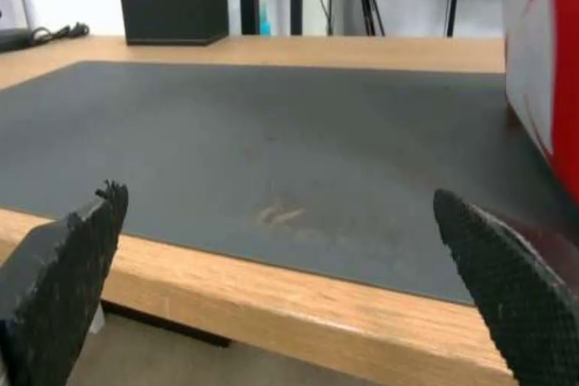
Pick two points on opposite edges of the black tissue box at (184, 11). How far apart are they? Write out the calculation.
Real size ≈ 22.4 cm
Edge pixels: (123, 16), (227, 9)
Size in pixels = √((227 − 123)² + (16 − 9)²) = 104 px
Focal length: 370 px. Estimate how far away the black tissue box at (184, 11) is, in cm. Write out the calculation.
Depth = focal length × real size / size in pixels = 370 × 22.4 / 104 = 79.7 cm
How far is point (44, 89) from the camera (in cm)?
55.6
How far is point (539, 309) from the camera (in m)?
0.082
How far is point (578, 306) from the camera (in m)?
0.073
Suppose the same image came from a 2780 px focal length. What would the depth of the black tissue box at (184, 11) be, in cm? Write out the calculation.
Depth = focal length × real size / size in pixels = 2780 × 22.4 / 104 = 598.8 cm
